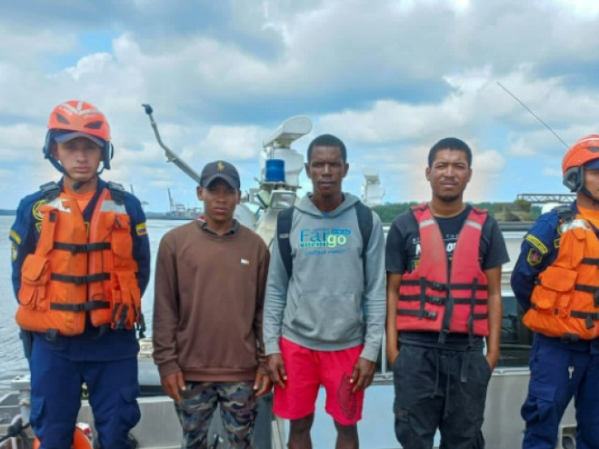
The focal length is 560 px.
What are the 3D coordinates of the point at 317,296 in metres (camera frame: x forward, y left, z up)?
(2.84, -0.09, -0.37)

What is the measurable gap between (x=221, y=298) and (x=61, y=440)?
1.05 meters

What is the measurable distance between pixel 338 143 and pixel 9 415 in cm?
397

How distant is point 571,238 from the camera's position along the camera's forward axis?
2.97 metres

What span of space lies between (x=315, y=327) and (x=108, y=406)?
3.68ft

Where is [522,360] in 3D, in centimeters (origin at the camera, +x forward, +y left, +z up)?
(409, -167, -102)

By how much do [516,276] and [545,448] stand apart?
0.95 m

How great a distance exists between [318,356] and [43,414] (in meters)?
1.39

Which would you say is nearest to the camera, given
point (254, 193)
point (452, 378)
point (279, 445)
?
point (452, 378)

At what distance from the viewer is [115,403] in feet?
9.44

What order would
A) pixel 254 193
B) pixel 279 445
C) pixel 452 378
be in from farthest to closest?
pixel 254 193
pixel 279 445
pixel 452 378

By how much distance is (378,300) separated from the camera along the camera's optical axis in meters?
2.84

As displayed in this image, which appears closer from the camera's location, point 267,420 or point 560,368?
point 560,368

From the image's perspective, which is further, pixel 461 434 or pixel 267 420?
pixel 267 420

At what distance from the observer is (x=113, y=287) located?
112 inches

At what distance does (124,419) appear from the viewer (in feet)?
9.48

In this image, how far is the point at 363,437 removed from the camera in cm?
384

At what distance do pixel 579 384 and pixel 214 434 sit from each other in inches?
92.2

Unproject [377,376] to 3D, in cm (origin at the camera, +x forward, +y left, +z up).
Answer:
(393, -56, -108)

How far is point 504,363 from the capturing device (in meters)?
4.08

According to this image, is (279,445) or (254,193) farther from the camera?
(254,193)

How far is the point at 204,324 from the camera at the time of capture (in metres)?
2.91

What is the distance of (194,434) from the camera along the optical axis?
9.71 feet
